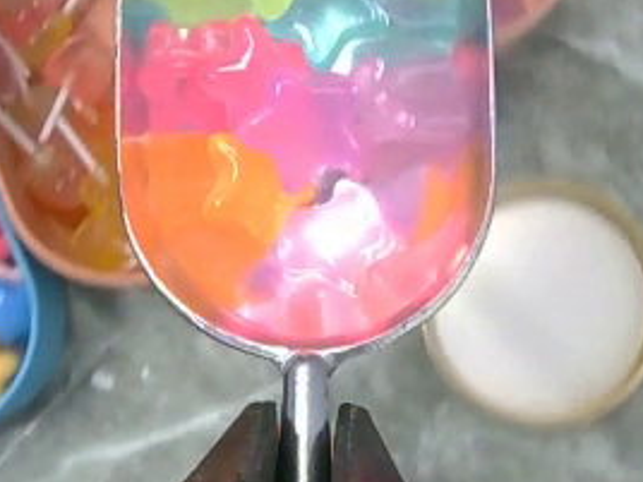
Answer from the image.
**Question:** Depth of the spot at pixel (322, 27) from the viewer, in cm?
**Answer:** 13.7 centimetres

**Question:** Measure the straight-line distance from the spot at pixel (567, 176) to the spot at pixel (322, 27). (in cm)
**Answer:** 22.5 centimetres

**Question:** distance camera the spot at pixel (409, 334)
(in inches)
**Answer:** 13.2 inches

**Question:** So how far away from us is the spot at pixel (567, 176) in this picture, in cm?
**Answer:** 34.3 centimetres

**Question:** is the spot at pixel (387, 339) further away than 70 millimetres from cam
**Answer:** Yes

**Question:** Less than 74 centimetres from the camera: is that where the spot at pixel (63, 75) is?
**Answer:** Yes

